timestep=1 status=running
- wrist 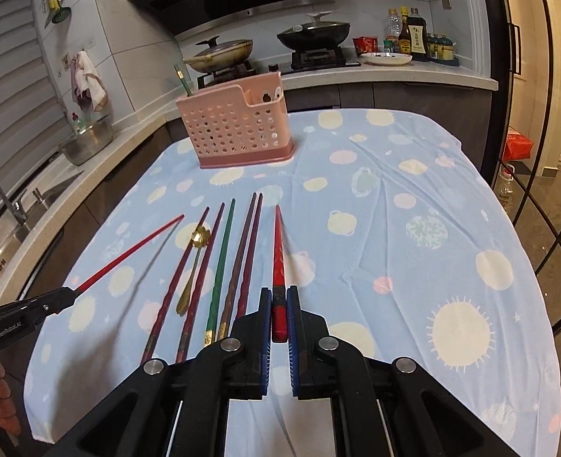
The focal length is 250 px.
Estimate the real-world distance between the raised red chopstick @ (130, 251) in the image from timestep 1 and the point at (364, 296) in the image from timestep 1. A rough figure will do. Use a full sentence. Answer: In the real scene, the raised red chopstick @ (130, 251) in the image from timestep 1 and the point at (364, 296) in the image from timestep 1 are separated by 32 cm, point to point.
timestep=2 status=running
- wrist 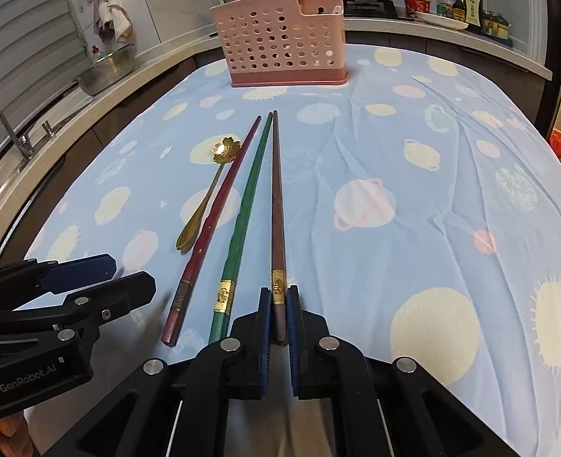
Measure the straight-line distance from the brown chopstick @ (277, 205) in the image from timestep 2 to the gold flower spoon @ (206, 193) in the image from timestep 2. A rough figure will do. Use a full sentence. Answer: Measured in 3D, the distance from the brown chopstick @ (277, 205) in the image from timestep 2 to the gold flower spoon @ (206, 193) in the image from timestep 2 is 6 cm.
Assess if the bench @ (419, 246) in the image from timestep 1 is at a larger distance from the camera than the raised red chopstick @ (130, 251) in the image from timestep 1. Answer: nope
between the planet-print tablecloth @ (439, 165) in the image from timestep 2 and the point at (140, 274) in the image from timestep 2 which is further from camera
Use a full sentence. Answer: Between the point at (140, 274) in the image from timestep 2 and the planet-print tablecloth @ (439, 165) in the image from timestep 2, the one that lies farther from the camera is the planet-print tablecloth @ (439, 165) in the image from timestep 2.
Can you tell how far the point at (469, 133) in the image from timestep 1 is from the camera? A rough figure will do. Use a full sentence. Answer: In camera coordinates, the point at (469, 133) in the image from timestep 1 has a depth of 72 cm.
